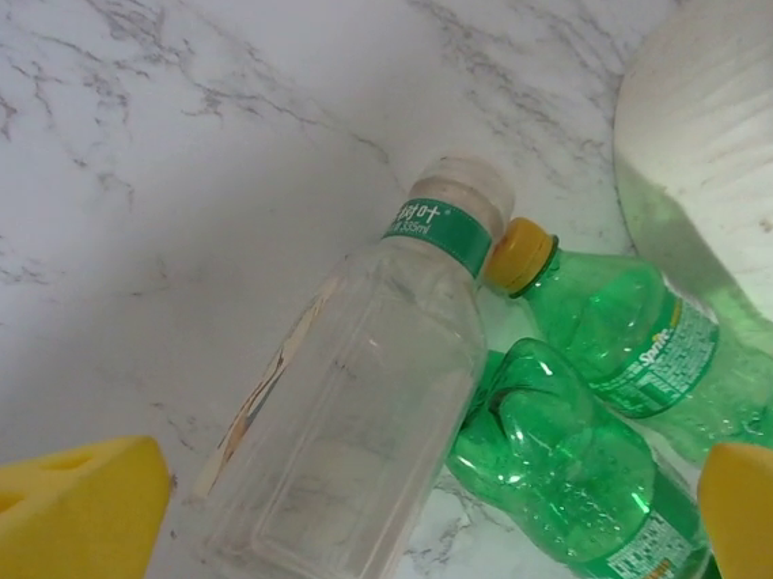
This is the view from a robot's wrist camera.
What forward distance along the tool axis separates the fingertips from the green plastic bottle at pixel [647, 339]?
4.1 inches

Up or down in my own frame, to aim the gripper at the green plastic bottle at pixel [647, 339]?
Down

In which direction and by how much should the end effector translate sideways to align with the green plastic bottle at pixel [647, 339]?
Right: 3.2 inches

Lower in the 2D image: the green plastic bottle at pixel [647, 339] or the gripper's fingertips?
The gripper's fingertips

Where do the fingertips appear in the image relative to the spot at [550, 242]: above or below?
Below

